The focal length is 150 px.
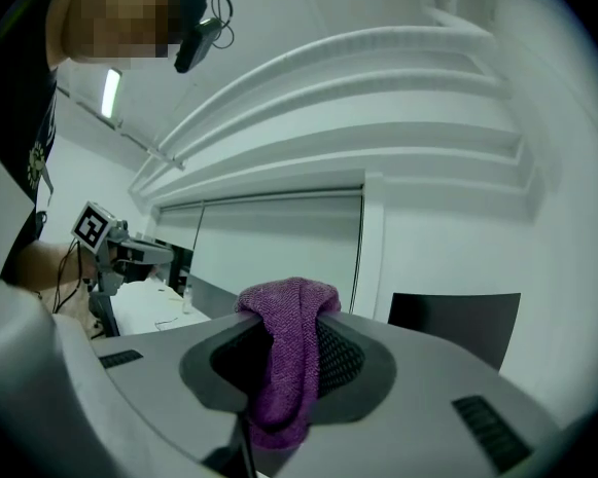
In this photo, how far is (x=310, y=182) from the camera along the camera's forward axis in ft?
3.300

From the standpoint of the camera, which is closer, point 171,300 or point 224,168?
point 171,300

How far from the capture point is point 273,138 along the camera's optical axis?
954mm

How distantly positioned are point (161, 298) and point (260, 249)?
37.22 inches

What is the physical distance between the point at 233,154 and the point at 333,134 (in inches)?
32.63

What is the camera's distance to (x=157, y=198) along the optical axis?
7.013 ft

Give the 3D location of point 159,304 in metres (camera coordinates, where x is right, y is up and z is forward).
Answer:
(-1.027, -0.511, 0.866)

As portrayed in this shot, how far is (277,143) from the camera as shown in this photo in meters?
0.943

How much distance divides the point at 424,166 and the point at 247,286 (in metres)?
1.430

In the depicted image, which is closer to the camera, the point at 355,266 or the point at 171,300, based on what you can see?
the point at 355,266

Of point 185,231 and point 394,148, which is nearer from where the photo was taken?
point 394,148

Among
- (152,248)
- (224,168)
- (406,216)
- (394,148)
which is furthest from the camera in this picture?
(224,168)

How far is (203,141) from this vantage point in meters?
0.926

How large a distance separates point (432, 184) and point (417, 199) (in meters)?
0.129

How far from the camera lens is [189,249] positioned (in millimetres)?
1647

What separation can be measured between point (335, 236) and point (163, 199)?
9.033ft

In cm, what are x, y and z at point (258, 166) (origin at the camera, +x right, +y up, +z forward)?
(-31.6, 58.0, 112.9)

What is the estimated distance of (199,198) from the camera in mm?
1648

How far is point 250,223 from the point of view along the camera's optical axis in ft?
4.292

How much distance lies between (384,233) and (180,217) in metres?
2.491

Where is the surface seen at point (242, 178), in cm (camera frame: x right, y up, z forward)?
(-46.2, 49.5, 116.3)

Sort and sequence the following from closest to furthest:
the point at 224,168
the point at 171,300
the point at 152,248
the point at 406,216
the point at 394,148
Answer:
the point at 152,248 < the point at 406,216 < the point at 394,148 < the point at 171,300 < the point at 224,168

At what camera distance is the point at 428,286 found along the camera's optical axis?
571 millimetres
